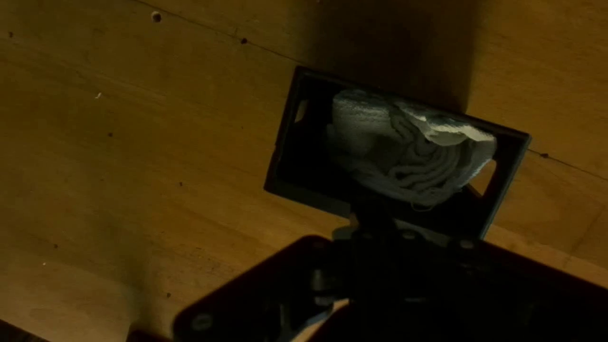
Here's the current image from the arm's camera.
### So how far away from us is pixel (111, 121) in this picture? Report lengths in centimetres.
Estimated at 38 centimetres.

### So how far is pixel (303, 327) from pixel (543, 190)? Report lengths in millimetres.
Around 300 millimetres, point to point.

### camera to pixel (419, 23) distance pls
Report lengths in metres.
It's 0.30 metres away.

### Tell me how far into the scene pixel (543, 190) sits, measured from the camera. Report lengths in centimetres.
It's roughly 32 centimetres from the lens.

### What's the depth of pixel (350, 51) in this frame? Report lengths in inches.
Pixel (350, 51) sits about 12 inches away.

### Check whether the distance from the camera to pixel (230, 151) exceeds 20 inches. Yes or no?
no

